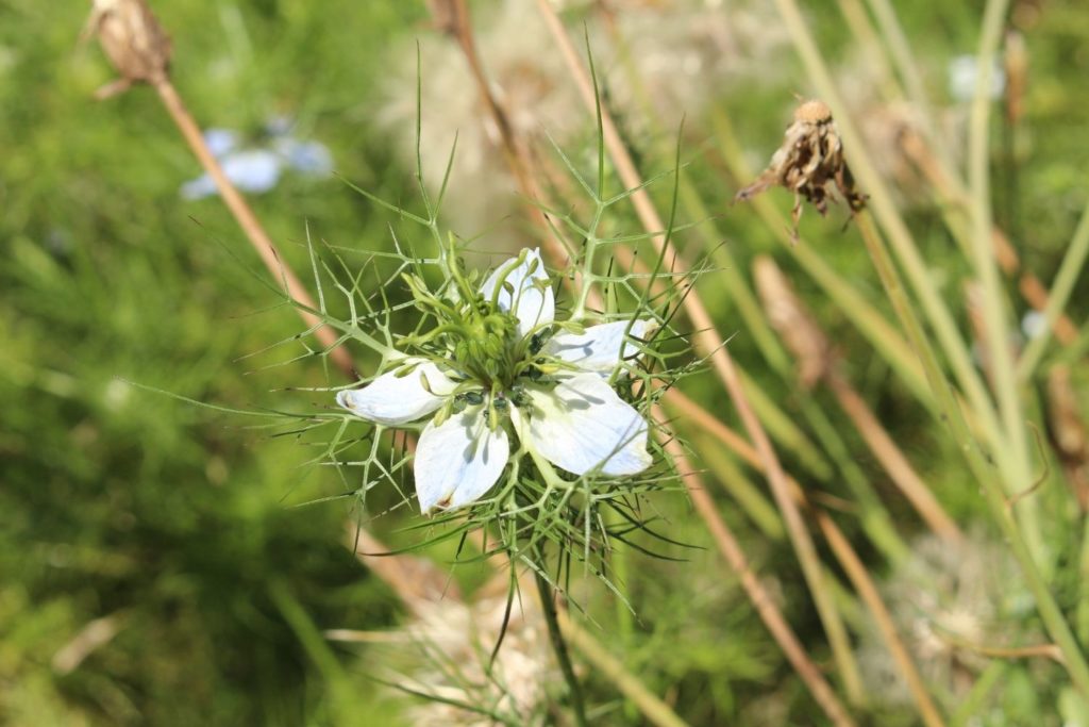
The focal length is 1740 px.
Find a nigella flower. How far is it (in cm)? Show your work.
Pixel: (511, 392)
Edge pixels: (341, 405), (635, 357)
Size in the image = √((635 − 341)² + (405 − 357)²) = 298 px
Physical size ≈ 3.7 cm
Depth = focal length × physical size / size in the image = 1740 × 3.7 / 298 = 21.6 cm
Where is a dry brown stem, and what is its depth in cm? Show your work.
Pixel: (844, 392)
Edge pixels: (753, 265), (951, 540)
Size in the image = √((951 − 753)² + (540 − 265)²) = 339 px
Physical size ≈ 6.8 cm
Depth = focal length × physical size / size in the image = 1740 × 6.8 / 339 = 34.9 cm
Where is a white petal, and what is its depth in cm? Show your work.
Pixel: (584, 427)
Edge pixels: (516, 407), (649, 453)
Size in the image = √((649 − 516)² + (453 − 407)²) = 141 px
Physical size ≈ 1.7 cm
Depth = focal length × physical size / size in the image = 1740 × 1.7 / 141 = 21.0 cm
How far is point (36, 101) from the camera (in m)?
0.461
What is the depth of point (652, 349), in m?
0.217
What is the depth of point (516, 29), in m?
0.383
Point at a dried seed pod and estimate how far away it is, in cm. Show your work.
Pixel: (809, 164)
Edge pixels: (797, 237), (820, 101)
Size in the image = √((820 − 797)² + (237 − 101)²) = 138 px
Physical size ≈ 1.9 cm
Depth = focal length × physical size / size in the image = 1740 × 1.9 / 138 = 24.0 cm
